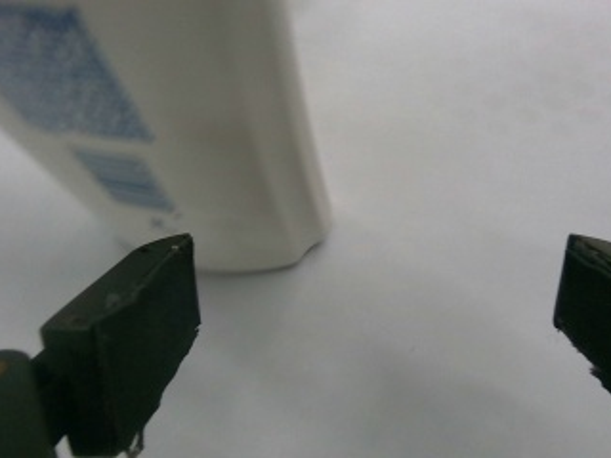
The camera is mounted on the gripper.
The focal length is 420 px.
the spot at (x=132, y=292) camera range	73 mm.
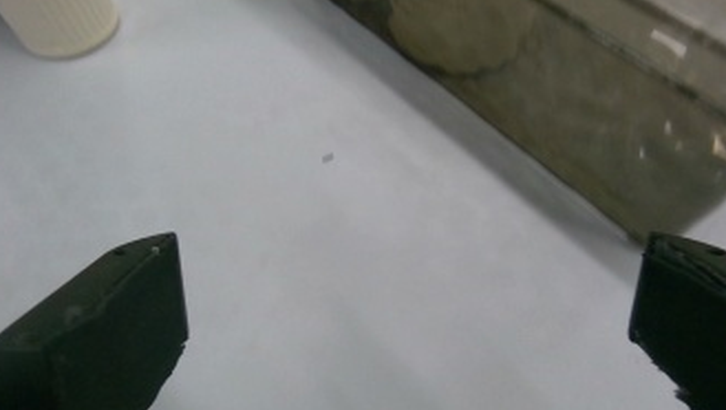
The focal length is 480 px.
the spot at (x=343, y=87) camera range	262 mm.
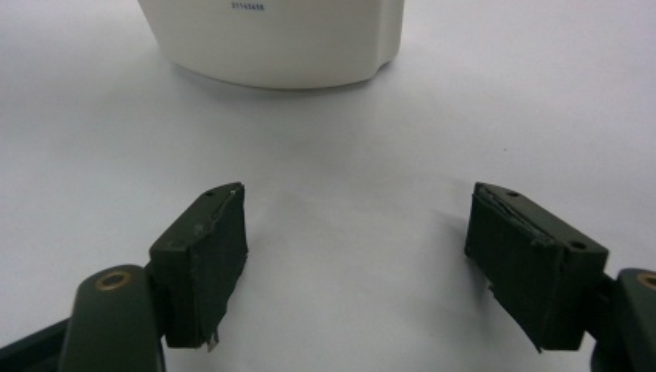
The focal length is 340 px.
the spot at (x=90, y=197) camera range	114 mm.
